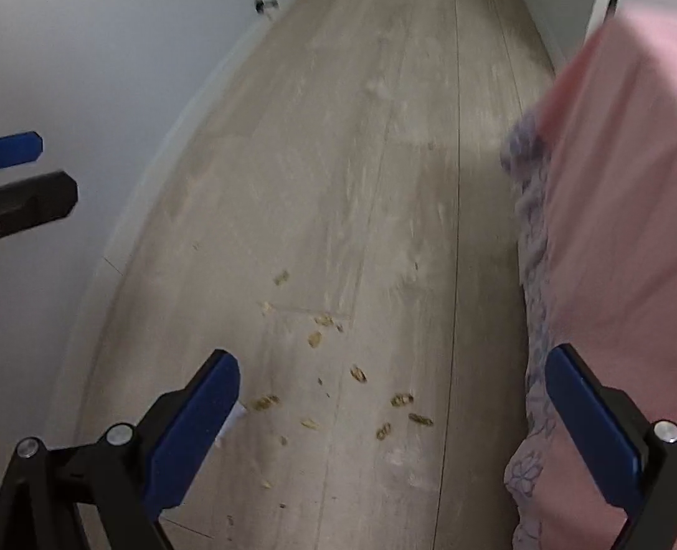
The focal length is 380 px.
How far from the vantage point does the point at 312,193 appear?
73.7 cm

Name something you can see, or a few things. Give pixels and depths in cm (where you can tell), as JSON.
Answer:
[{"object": "peanut shells", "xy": [357, 374], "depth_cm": 56.2}, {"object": "paper scrap", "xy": [232, 420]}]

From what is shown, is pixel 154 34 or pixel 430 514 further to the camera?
pixel 154 34

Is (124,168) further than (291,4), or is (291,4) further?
(291,4)

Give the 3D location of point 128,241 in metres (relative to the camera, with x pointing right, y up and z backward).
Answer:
(-0.446, 0.061, -0.707)

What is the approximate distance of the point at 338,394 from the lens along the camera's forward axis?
0.553 metres

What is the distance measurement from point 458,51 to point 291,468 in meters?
1.125

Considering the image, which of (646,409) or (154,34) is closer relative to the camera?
(646,409)

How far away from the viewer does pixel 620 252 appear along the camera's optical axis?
255 mm

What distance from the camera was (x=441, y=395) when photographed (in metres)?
0.530

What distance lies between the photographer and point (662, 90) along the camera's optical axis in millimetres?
180

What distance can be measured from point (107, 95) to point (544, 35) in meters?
1.292

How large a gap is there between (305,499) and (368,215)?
0.501m

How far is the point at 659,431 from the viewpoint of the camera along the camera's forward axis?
56mm

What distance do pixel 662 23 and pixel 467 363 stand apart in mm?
524

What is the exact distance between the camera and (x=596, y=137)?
0.979ft

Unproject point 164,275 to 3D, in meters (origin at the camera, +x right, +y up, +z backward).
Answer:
(-0.344, -0.005, -0.691)

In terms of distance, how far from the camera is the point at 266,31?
110.0 cm
